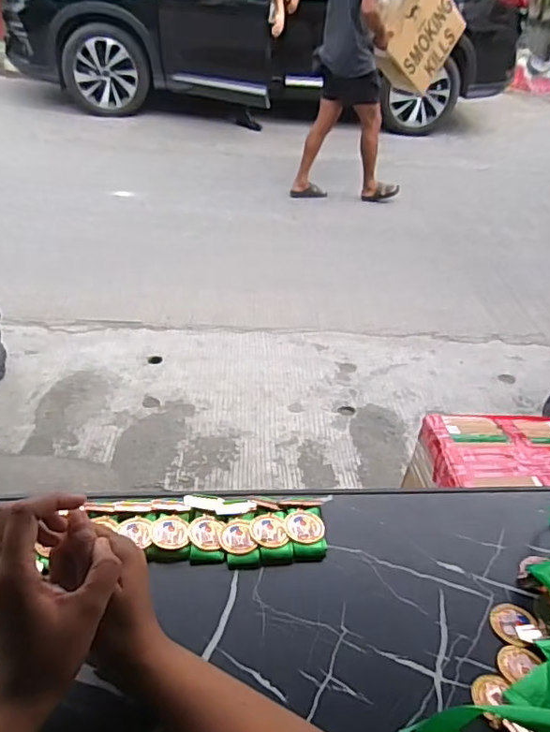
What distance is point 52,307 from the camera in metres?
2.43

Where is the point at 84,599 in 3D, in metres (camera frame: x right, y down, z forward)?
(-0.126, 0.155, 0.354)

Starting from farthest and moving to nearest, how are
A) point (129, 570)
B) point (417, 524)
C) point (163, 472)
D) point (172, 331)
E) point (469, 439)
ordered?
point (172, 331) > point (163, 472) > point (469, 439) > point (417, 524) > point (129, 570)

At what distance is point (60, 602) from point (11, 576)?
0.116 feet

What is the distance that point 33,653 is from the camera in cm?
32.9

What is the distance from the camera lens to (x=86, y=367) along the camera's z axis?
2.09m

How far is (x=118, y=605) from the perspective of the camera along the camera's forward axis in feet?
1.22

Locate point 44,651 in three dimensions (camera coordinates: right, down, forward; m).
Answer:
(-0.145, 0.180, 0.333)

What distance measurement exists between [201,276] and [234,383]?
897 millimetres

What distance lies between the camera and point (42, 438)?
172.0cm

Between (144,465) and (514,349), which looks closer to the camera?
(144,465)

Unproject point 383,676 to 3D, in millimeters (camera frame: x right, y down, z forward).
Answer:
(83, 239, 410)

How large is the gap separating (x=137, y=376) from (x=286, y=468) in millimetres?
708

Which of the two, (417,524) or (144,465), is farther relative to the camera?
(144,465)

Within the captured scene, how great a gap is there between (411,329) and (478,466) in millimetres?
1472

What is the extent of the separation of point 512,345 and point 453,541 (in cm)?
210.2

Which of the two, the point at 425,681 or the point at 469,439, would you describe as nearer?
the point at 425,681

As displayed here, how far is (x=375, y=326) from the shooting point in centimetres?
253.6

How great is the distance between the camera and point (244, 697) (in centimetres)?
33.9

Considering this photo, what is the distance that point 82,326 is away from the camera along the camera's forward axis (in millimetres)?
2342

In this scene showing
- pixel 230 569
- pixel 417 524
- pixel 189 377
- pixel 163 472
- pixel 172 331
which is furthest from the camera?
pixel 172 331

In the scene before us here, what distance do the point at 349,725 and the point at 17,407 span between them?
174.6cm

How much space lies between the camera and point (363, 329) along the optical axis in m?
2.51
